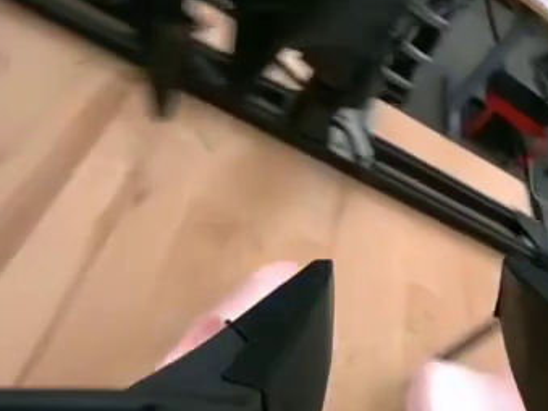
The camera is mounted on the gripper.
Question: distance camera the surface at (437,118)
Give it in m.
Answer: 2.474

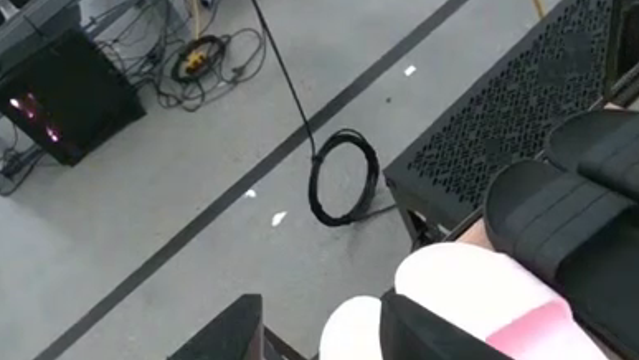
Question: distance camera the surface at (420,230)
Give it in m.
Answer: 1.090

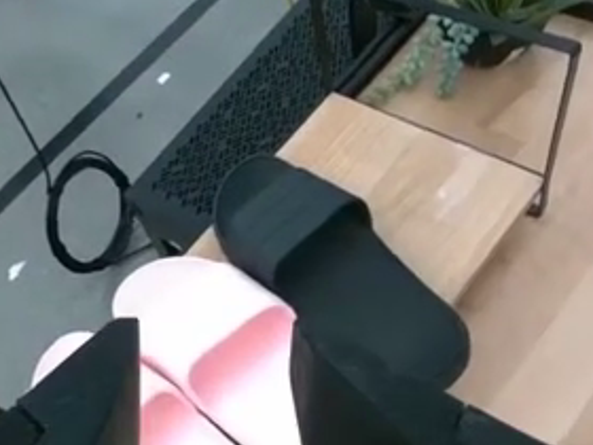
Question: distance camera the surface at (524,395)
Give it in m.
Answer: 0.524

